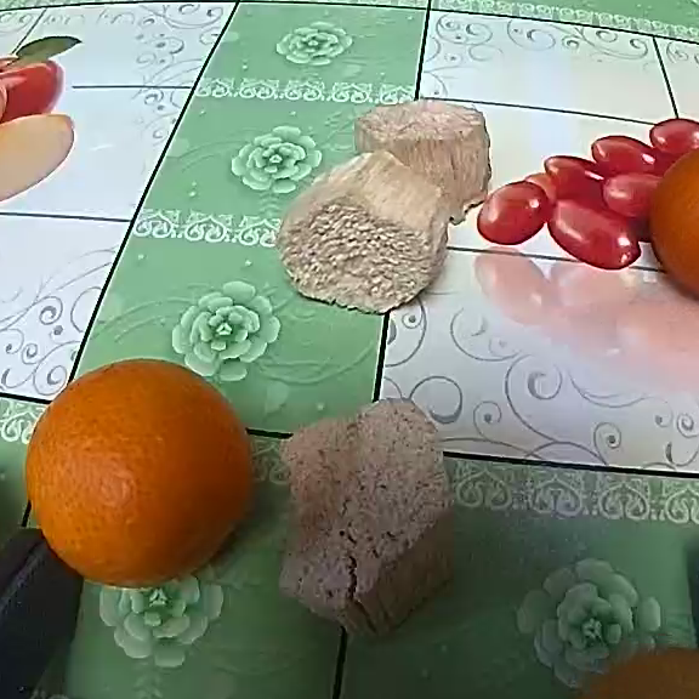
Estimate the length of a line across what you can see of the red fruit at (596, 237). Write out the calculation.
True size ≈ 2.1 cm
Edges: (549, 216), (637, 255)
Size in the image = √((637 − 549)² + (255 − 216)²) = 96 px
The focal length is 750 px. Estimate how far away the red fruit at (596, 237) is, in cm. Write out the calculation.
Distance = focal length × true size ÷ size in the image = 750 × 2.1 ÷ 96 = 16.4 cm
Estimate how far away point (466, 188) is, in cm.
15.1
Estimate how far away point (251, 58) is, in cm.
19.2
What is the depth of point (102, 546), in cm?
9.5
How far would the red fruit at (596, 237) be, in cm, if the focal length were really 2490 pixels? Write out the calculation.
Distance = focal length × true size ÷ size in the image = 2490 × 2.1 ÷ 96 = 54.5 cm
